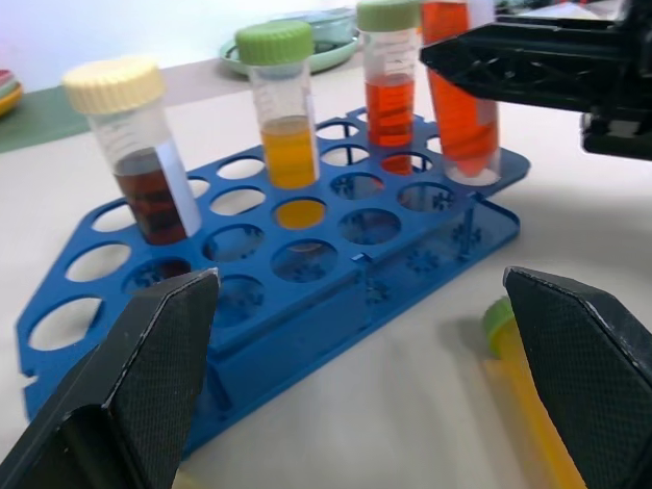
(1) depth from camera for the cream-capped dark tube near (131, 151)
Use millimetres. Digits only.
Solution: 157
(2) How far back from the lens is the surface at (458, 120), in millimetres? Digits only.
Solution: 185
(3) Give me the depth of the surface at (24, 324). Use millimetres. Digits only.
Solution: 153
(4) Need to know the nearer one: the surface at (565, 77) or the green-capped red tube near (386, 82).
Solution: surface at (565, 77)
(5) Determine whether the green-capped yellow tube near (279, 120) is positioned at a distance of less than 100 millimetres from the camera.
Solution: No.
(6) Say which is more distant from the camera: the surface at (69, 96) or the surface at (287, 252).
Solution: surface at (287, 252)
(7) Say whether the surface at (377, 414) sits closer to the lens than the surface at (149, 399) does.
Solution: No.
